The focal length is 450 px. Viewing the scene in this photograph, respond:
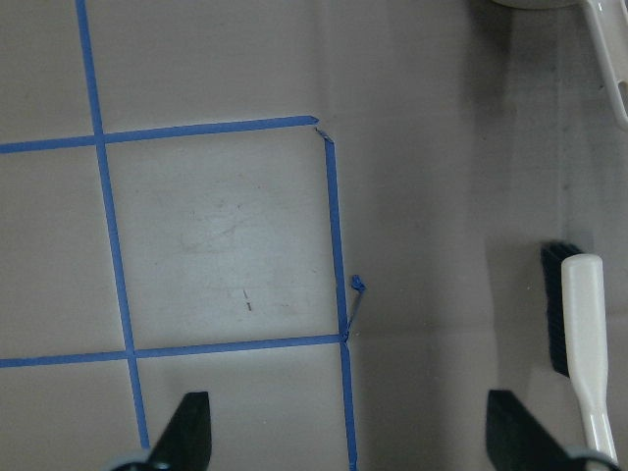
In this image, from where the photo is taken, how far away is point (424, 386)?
51.3cm

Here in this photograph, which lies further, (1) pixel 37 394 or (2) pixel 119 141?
(1) pixel 37 394

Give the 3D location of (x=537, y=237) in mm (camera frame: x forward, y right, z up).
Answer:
(487, 236, -1)

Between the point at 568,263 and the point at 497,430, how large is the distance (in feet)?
1.156

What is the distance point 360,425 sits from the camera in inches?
20.49

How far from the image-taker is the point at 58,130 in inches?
18.75

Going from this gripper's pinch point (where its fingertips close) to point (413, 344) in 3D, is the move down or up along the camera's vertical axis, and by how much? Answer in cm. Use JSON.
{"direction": "down", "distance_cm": 6.2}

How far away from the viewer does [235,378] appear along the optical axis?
1.685 feet

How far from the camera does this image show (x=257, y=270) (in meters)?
0.495

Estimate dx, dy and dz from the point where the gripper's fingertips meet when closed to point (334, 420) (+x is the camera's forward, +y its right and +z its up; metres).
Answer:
(0.359, 0.008, -0.151)

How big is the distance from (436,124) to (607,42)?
158 millimetres

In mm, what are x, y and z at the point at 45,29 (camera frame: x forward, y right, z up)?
(462, -276, 212)

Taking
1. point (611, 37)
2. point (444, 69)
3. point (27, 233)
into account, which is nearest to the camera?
point (611, 37)

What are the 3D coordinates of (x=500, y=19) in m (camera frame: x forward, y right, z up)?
(0.455, 0.185, 0.219)

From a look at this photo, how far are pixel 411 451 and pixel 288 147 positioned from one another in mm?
371

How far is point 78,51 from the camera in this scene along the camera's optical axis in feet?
1.524

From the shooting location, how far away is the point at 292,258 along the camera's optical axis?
1.617 feet

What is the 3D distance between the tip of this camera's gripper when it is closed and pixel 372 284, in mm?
340

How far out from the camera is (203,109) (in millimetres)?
471

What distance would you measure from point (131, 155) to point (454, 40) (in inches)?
13.89

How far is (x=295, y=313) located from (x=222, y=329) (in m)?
0.084

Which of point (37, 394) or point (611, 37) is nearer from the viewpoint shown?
point (611, 37)

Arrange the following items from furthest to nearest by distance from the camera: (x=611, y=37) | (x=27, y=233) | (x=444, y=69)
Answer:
(x=27, y=233), (x=444, y=69), (x=611, y=37)

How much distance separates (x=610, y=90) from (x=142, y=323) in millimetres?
509

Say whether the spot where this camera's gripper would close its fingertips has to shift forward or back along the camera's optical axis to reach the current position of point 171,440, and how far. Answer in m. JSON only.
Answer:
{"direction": "back", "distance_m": 0.045}

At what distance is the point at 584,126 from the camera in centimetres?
46.9
